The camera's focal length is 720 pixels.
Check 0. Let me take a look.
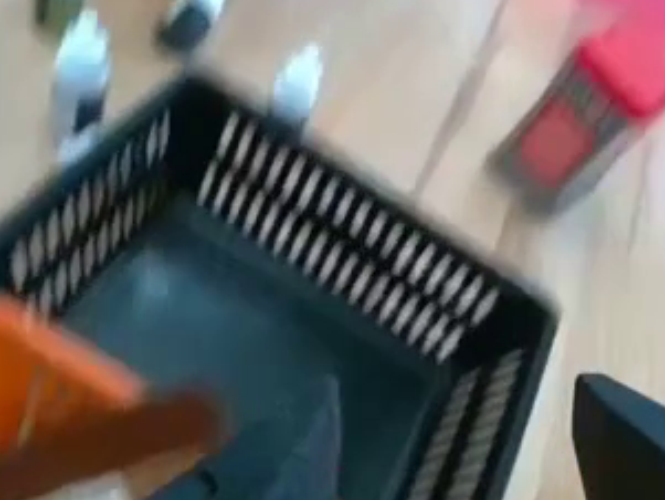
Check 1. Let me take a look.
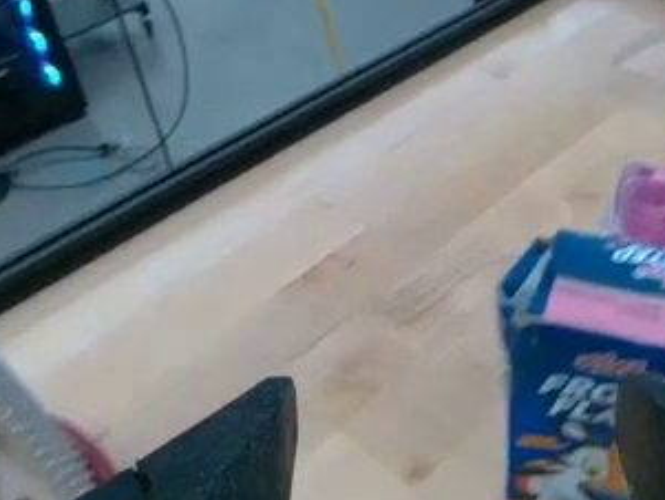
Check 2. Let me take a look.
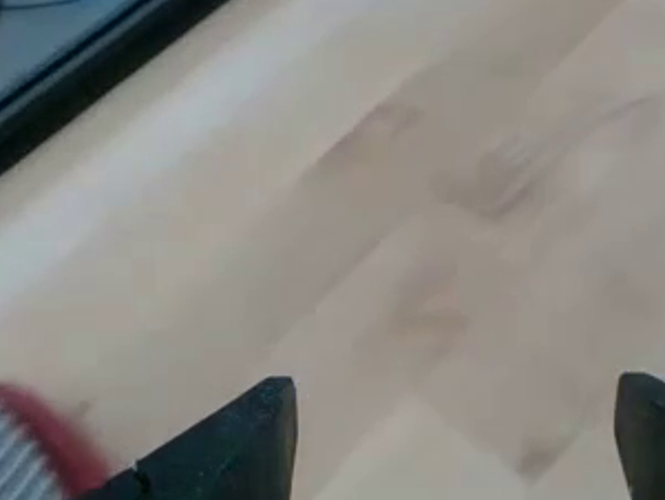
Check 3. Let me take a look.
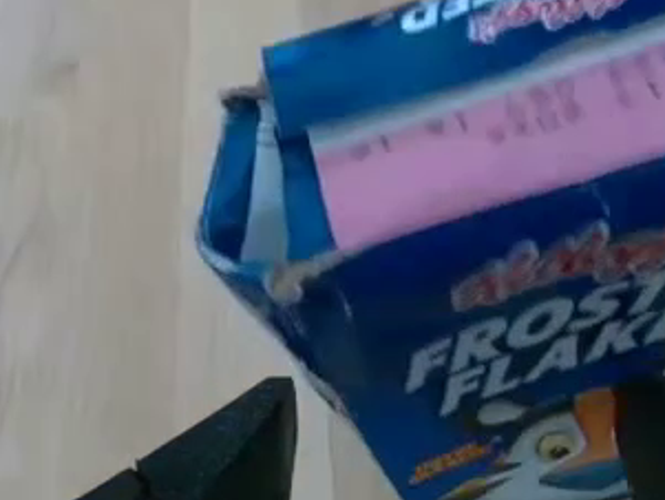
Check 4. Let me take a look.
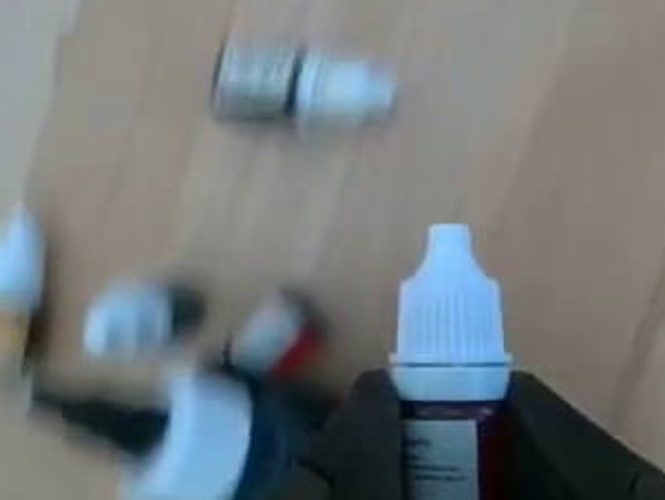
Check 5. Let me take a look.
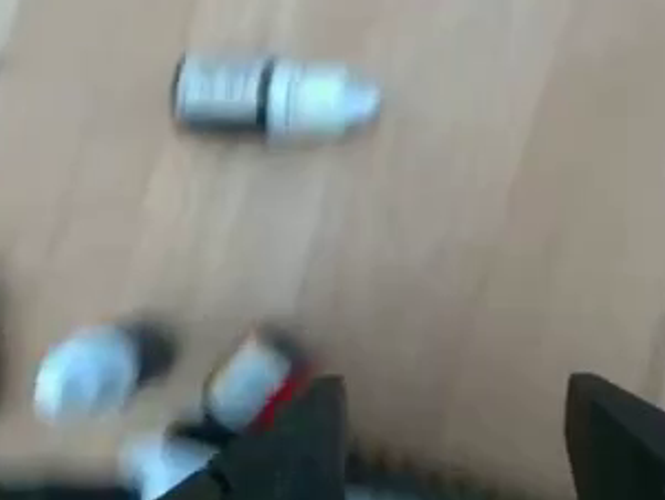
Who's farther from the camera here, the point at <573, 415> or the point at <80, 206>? The point at <80, 206> is more distant.
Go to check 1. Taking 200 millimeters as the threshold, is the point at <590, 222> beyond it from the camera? Yep
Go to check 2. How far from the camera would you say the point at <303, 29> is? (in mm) 333 millimeters.
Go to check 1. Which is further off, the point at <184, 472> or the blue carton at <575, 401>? It would be the blue carton at <575, 401>.
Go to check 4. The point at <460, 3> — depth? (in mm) It's 193 millimeters away.
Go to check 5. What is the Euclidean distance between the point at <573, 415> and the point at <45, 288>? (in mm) Best guess: 142 millimeters.
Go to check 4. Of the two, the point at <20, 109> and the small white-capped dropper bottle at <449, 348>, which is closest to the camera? The small white-capped dropper bottle at <449, 348>.
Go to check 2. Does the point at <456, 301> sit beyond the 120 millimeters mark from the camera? Yep
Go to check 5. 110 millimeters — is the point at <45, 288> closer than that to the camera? Nope
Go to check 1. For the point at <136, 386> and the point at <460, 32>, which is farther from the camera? That's the point at <460, 32>.
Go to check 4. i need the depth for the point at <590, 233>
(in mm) I'd estimate 189 millimeters.
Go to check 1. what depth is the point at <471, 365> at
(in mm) Somewhere near 337 millimeters.
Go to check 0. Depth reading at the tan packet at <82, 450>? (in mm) About 168 millimeters.
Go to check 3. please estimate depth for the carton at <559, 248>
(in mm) Depth: 69 millimeters.
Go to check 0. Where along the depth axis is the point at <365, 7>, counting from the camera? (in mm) Its depth is about 393 millimeters.
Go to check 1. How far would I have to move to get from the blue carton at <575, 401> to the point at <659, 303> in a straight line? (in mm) approx 40 millimeters
